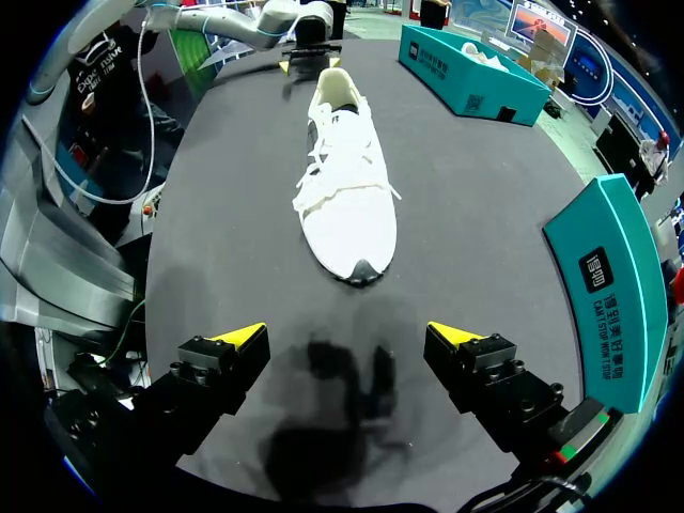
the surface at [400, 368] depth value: 0.20 metres
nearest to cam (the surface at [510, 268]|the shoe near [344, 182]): the shoe near [344, 182]
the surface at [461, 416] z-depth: 0.17 metres
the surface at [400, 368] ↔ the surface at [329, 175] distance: 0.21 metres
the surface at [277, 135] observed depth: 0.36 metres
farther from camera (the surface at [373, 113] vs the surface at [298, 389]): the surface at [373, 113]
